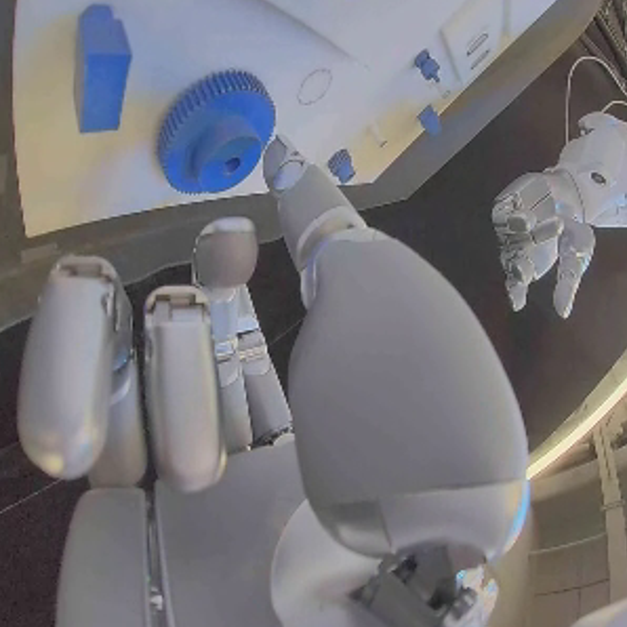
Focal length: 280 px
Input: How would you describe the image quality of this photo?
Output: The image is somewhat soft and grainy, with wide-angle distortion that bends straight edges.
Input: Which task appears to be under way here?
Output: The robot seems to be handling or assembling blue parts on a board, though the exact step isn't clear.
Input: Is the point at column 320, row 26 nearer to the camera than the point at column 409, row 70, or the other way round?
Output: The point at column 320, row 26.
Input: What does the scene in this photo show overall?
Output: A grey robotic hand fills much of the foreground, in front of a pale board holding several blue parts, including a large toothed gear. Another robotic hand is visible at the right against a dark surface. Part of a tiled floor shows at the lower right.
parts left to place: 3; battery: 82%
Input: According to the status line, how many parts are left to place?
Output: There are 3 parts left to place.
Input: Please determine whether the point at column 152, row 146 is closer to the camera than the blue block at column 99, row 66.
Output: No.
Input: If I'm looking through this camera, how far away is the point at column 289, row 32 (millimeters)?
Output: About 97 mm.
